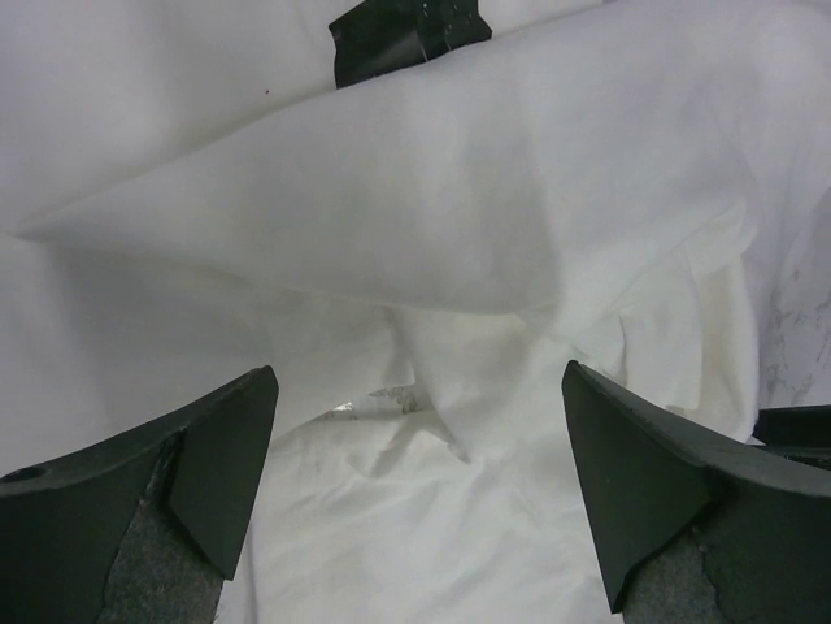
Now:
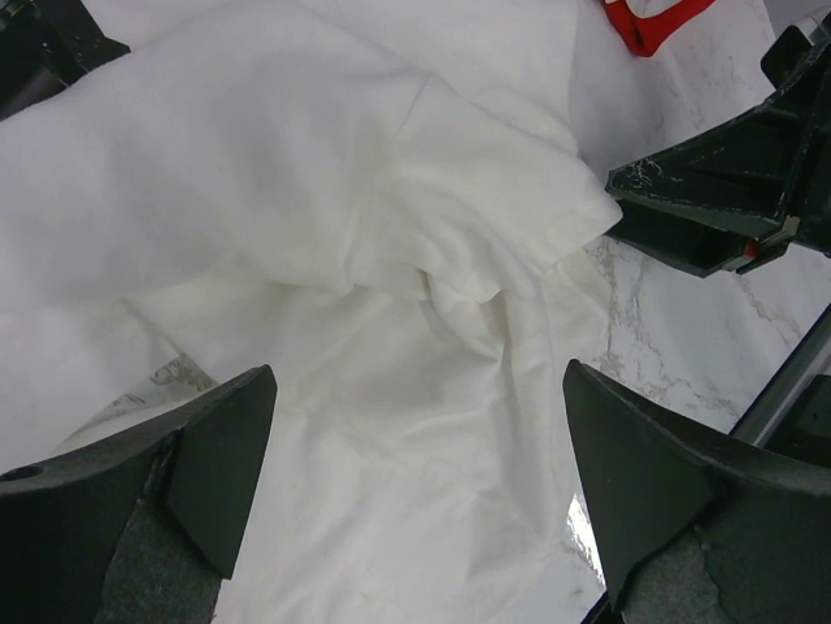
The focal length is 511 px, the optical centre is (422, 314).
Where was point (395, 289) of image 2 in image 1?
[603, 360]
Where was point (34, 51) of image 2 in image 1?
[414, 11]
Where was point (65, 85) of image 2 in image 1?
[425, 57]
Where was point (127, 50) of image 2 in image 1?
[490, 34]
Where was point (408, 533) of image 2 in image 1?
[520, 600]
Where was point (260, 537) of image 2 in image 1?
[402, 573]
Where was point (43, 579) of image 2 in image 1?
on the gripper
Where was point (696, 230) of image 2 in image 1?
out of view
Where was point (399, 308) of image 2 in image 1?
hidden
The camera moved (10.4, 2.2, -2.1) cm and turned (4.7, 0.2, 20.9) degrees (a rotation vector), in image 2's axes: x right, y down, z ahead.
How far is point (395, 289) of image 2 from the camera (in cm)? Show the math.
In image 1: (603, 360)
Lens distortion: small
Without the rotation = (603, 360) rotated by (-4.7, -0.2, -20.9) degrees = (614, 334)
Shift in x = 614 - 395 = 219 px
Pixels from centre = 614 - 422 = 192 px
Depth = (focal length * move right - pixels from centre * move ahead) / shift = (511 * 10.4 - 192 * (-2.1)) / 219 = (5314.4 - (-403.2)) / 219 = 5717.6 / 219 = 26.1 cm
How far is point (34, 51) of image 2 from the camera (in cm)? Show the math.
In image 1: (414, 11)
Lens distortion: small
Without the rotation = (414, 11) rotated by (-4.7, -0.2, -20.9) degrees = (317, 86)
Shift in x = 317 - 34 = 283 px
Pixels from centre = 317 - 422 = -105 px
Depth = (focal length * move right - pixels from centre * move ahead) / shift = (511 * 10.4 - (-105) * (-2.1)) / 283 = (5314.4 - 220.5) / 283 = 5093.9 / 283 = 18.0 cm
